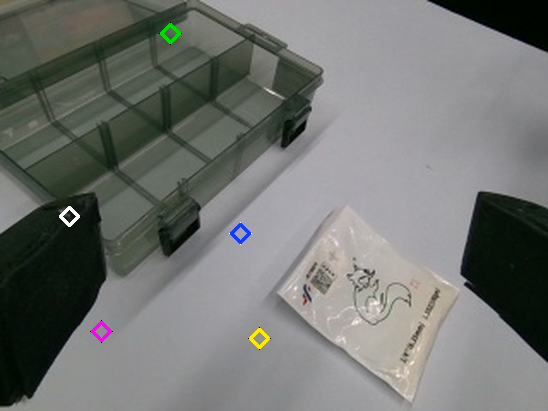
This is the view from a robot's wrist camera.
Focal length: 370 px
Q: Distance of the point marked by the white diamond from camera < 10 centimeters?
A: yes
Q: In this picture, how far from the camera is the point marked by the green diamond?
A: The depth is 30.3 centimeters.
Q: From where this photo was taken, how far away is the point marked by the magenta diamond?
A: The depth is 18.0 centimeters.
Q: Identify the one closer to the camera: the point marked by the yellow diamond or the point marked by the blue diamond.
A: That would be the point marked by the yellow diamond.
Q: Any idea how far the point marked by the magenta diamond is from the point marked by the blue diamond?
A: Roughly 9.2 centimeters.
